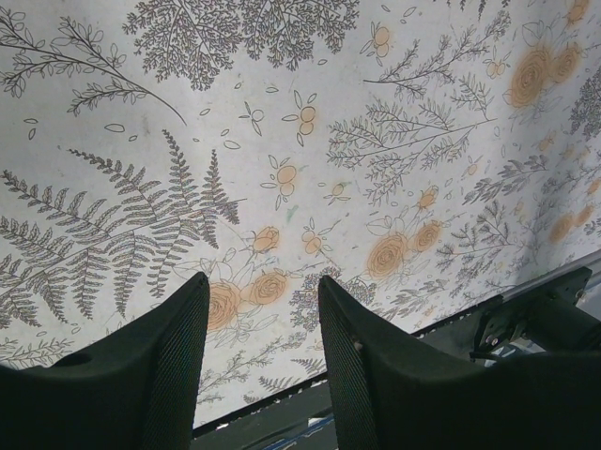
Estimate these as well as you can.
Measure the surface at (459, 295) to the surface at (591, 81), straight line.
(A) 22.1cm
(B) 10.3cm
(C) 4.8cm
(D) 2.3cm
(A) 22.1cm
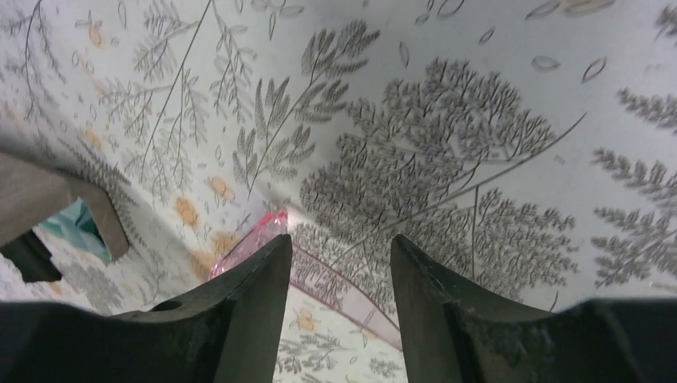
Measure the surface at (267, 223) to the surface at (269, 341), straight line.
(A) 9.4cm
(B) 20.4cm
(A) 9.4cm
